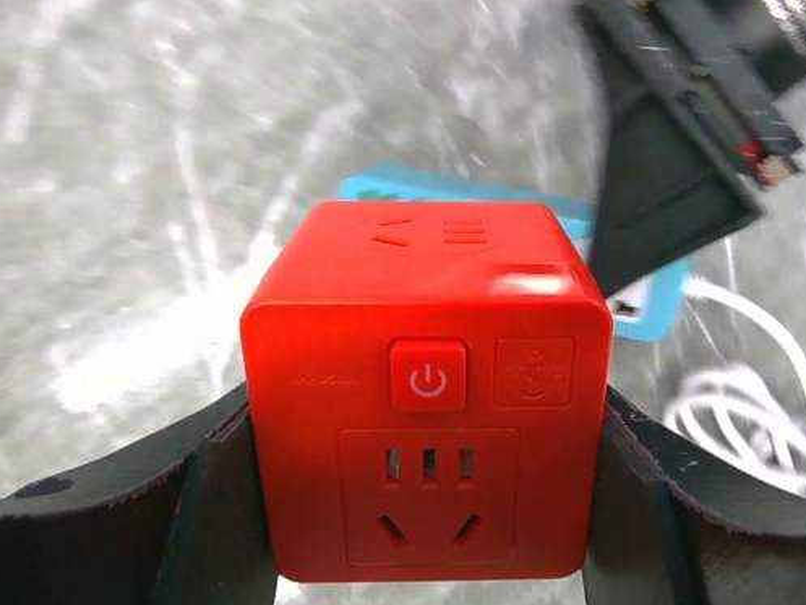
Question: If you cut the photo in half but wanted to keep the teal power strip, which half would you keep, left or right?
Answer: right

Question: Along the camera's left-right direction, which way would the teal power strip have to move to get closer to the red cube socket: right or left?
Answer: left

